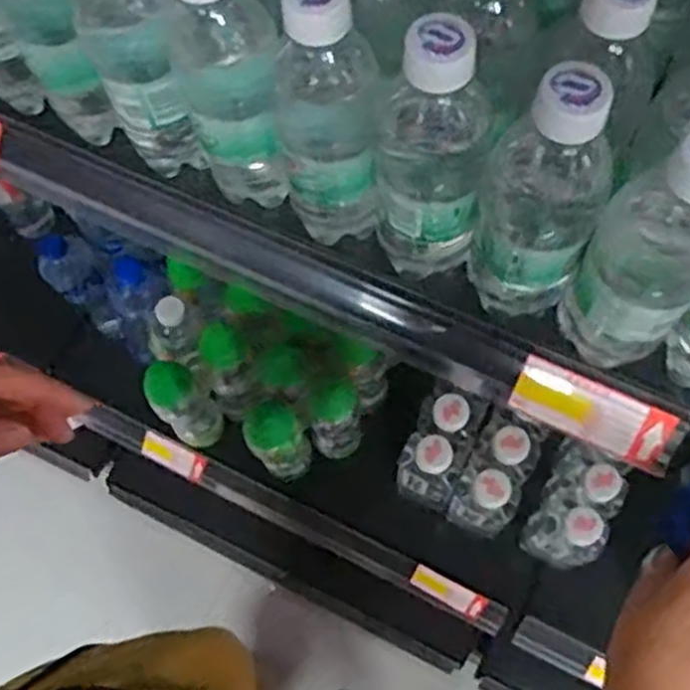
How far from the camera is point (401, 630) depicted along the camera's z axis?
1318 mm

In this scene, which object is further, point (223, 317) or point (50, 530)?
point (50, 530)

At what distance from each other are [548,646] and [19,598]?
0.98 metres

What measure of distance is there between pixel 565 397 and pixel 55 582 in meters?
1.25

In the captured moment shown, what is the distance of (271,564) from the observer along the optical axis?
1.41m

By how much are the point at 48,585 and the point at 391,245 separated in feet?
4.03

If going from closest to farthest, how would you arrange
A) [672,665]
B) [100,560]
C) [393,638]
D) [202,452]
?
[672,665], [202,452], [393,638], [100,560]

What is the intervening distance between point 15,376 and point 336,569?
1049mm

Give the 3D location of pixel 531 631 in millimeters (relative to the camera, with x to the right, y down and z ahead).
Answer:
(226, 348, 959)

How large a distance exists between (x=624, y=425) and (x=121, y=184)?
14.67 inches

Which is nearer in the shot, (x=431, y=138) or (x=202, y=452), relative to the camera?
(x=431, y=138)

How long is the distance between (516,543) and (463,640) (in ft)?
1.21

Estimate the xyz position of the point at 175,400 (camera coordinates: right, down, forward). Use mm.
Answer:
(-199, 65, 939)

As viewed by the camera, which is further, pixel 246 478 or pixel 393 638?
pixel 393 638

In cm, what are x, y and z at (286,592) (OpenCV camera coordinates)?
(-10.3, 44.0, 141.8)

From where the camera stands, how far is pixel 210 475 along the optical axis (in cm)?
108.3

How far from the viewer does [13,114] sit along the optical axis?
576 millimetres

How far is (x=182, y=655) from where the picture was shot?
2.513 ft

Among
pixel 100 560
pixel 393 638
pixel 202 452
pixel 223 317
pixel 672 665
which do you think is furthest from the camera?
pixel 100 560

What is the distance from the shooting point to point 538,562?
0.96 meters

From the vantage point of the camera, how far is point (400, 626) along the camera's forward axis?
1.32m

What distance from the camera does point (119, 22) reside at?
450mm

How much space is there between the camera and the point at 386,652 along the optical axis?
1.39m
